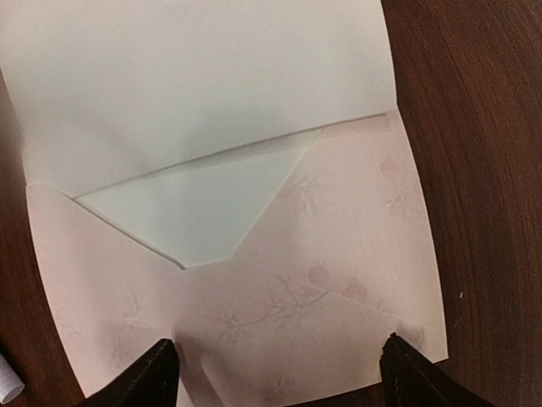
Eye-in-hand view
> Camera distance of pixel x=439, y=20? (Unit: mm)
99 millimeters
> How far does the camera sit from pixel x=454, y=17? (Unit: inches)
3.9 inches
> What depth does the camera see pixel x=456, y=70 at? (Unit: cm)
9.8 centimeters
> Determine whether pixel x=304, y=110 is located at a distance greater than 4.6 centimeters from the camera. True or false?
true
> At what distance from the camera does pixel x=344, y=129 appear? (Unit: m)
0.098 meters
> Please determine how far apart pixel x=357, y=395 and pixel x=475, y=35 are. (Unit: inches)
6.6 inches
